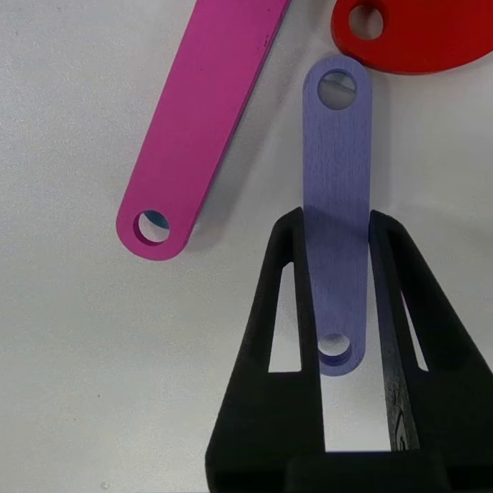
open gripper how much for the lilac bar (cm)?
1.7 cm
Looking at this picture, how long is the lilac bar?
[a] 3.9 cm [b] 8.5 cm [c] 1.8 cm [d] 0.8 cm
b
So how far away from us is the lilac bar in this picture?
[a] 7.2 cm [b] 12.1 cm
b
